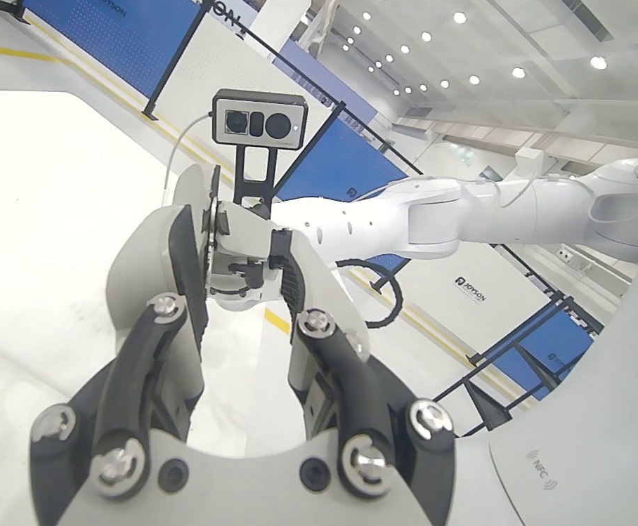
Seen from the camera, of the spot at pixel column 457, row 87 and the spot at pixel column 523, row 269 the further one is the spot at pixel column 457, row 87.
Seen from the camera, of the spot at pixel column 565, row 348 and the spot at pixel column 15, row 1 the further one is the spot at pixel column 565, row 348.
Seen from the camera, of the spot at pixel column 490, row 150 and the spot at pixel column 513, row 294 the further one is the spot at pixel column 490, row 150.
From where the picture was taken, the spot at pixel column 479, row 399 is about 2.1 m away.
